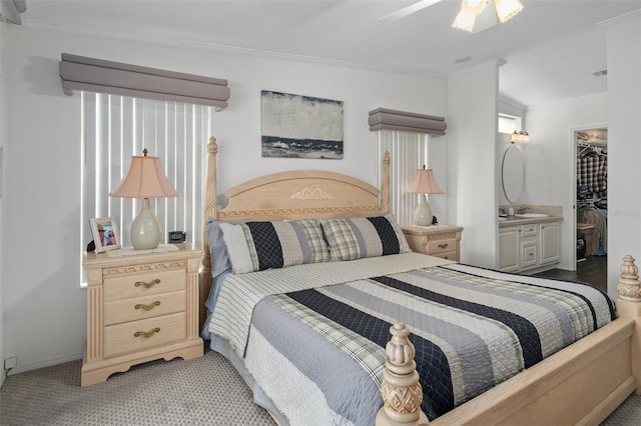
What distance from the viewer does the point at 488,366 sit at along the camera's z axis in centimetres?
141

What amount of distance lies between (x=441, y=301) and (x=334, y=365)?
808 millimetres

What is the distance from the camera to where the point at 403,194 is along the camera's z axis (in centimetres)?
414

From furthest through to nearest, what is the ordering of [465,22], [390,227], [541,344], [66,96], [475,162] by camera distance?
[475,162] > [390,227] > [66,96] > [465,22] > [541,344]

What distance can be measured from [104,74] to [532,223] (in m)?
5.01

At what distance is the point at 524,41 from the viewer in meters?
3.37

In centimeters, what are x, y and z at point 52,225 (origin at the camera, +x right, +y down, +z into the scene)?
(-186, 9, 260)

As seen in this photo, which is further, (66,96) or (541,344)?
(66,96)

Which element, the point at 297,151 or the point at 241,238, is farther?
the point at 297,151

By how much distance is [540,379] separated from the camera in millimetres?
1438

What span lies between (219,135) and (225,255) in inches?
41.9

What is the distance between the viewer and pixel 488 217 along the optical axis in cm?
404

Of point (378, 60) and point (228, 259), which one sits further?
point (378, 60)

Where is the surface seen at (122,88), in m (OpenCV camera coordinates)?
(-1.38, -0.87, 2.62)

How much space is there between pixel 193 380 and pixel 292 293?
35.5 inches

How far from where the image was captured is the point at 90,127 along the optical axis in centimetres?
271

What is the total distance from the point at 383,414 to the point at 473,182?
11.7 feet

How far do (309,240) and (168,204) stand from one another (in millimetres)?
1157

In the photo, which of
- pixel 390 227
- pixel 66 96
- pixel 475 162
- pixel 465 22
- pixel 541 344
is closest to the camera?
pixel 541 344

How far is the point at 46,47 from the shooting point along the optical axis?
257cm

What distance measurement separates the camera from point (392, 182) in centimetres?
406

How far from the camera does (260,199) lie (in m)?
3.23

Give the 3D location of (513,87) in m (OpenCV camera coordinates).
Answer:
(2.51, -1.64, 4.89)
